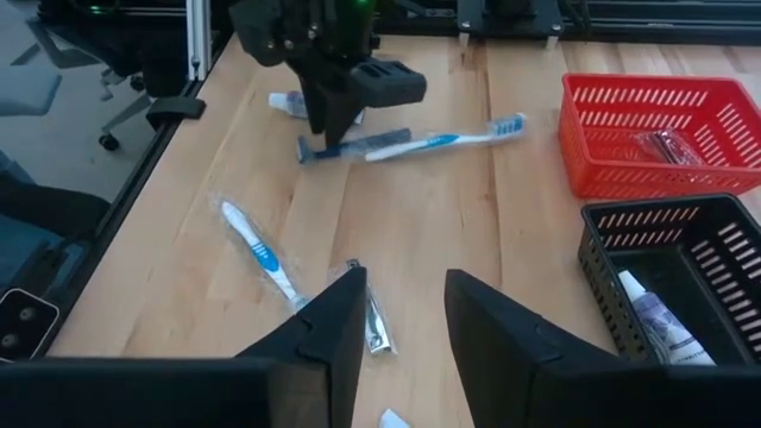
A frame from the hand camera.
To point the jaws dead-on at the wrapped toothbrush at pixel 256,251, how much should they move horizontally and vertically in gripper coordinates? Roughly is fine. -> 11 cm to the left, then 8 cm down
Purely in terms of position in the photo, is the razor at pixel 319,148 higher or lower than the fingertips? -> higher
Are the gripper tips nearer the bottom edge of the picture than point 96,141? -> yes
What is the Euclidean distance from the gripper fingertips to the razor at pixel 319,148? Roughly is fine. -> 30 cm
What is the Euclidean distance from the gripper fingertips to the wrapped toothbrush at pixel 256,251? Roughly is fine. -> 23 cm
